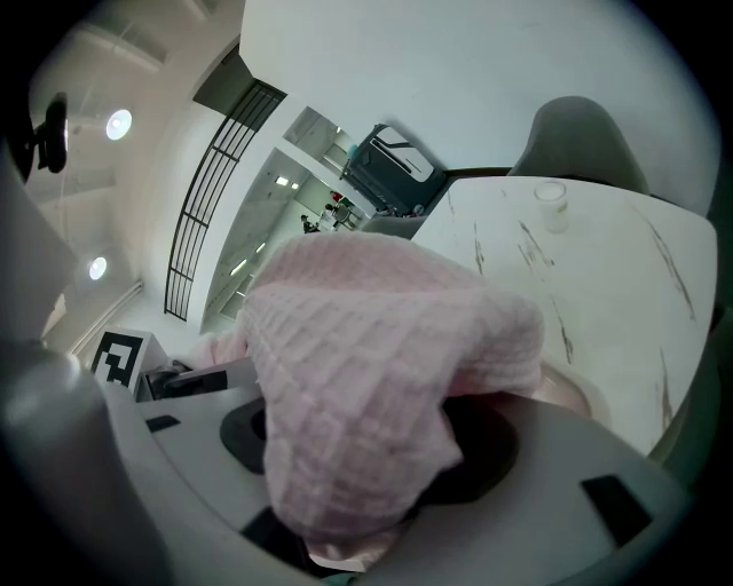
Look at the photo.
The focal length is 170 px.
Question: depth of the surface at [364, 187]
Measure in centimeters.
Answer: Around 233.2 centimeters.

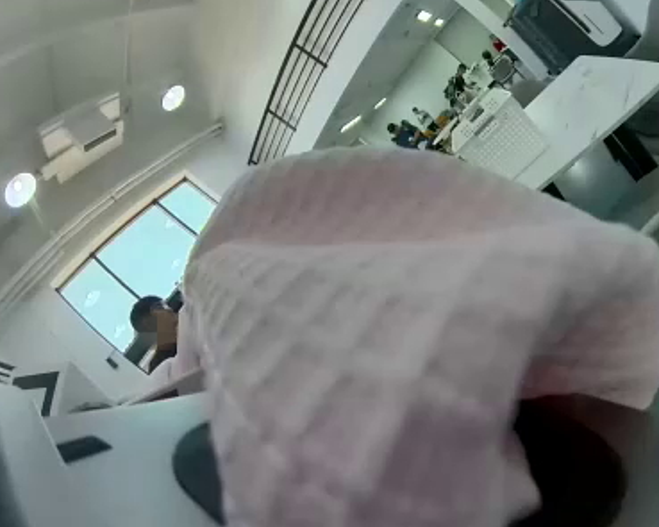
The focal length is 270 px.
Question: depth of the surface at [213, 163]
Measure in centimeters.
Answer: Around 621.1 centimeters.

